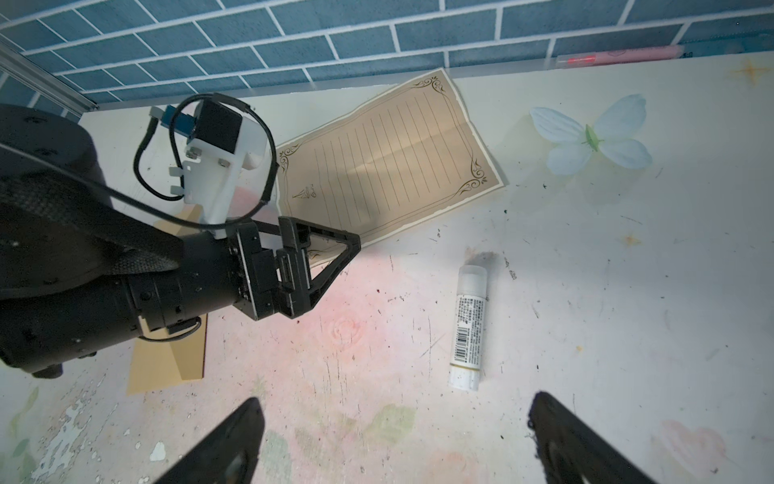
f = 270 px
Sweeping a vertical line from the image's left edge toward its right, would it reach the letter before the golden-tan envelope? Answer in JSON.
=> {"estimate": "no"}
The gripper is over the letter and must go to the golden-tan envelope. Which way across the image should it move, left or right? Answer in JSON.
=> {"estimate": "left"}
